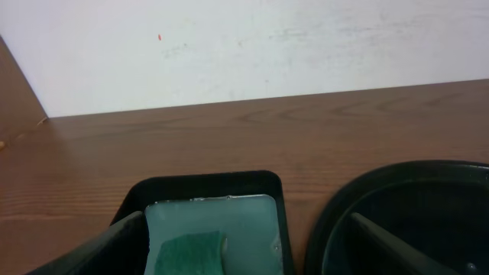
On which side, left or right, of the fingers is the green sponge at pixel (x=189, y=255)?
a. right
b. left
b.
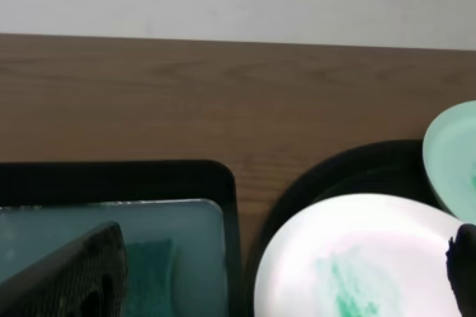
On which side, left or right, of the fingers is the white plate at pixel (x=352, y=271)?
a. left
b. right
b.
